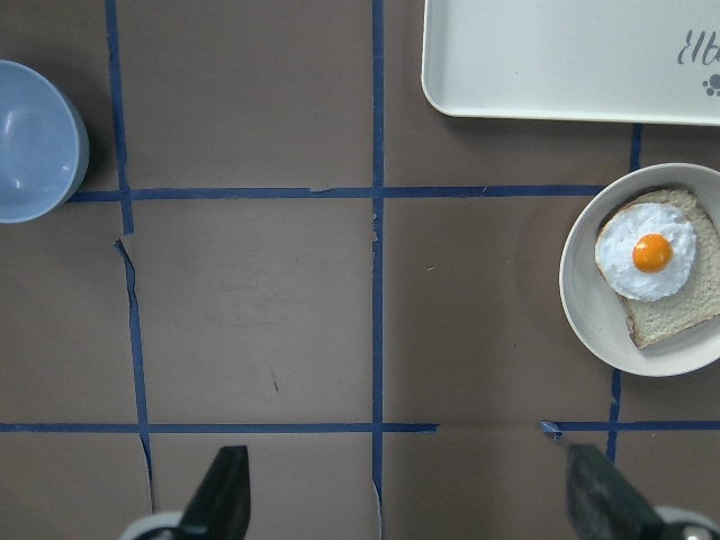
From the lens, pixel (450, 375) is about 52.2 centimetres away.
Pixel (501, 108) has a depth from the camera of 47.8 centimetres.
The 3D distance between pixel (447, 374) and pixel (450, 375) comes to 0.4 centimetres.
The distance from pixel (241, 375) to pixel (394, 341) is 15.7 centimetres.
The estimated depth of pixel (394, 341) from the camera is 51.6 centimetres.
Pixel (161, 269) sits 50.4 centimetres from the camera.
